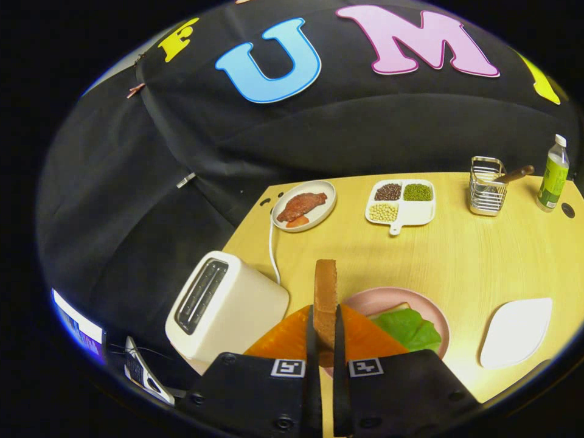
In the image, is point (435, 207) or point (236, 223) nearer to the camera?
point (435, 207)

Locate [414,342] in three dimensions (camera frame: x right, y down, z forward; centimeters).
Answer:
(15.1, 18.7, 17.6)

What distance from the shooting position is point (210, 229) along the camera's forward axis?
975 millimetres

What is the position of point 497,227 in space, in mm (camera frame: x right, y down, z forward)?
(402, 14, 237)

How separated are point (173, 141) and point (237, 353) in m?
1.004

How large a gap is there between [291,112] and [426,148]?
0.424 meters

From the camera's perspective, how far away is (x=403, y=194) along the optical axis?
424 mm

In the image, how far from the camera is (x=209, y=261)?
0.310 metres

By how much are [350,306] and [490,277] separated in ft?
0.836

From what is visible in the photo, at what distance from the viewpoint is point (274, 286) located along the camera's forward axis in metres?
0.330

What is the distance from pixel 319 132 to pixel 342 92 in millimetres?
170

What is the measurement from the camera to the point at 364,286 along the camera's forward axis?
12.52 inches

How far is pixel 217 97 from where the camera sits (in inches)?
22.58

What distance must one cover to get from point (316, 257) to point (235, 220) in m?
0.740

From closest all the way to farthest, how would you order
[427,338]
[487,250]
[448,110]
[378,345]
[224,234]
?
[378,345]
[427,338]
[487,250]
[448,110]
[224,234]

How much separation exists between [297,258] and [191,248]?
0.672 metres

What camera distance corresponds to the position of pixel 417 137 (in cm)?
43.2

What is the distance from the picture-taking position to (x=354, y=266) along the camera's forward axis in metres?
0.361

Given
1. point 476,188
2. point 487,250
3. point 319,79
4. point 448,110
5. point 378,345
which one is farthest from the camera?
point 319,79

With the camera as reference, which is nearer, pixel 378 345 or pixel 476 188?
pixel 378 345

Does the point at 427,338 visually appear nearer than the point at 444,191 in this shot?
Yes

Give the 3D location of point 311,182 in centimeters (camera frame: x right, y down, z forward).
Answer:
(6.1, -13.7, 63.3)

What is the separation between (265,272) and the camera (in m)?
0.463
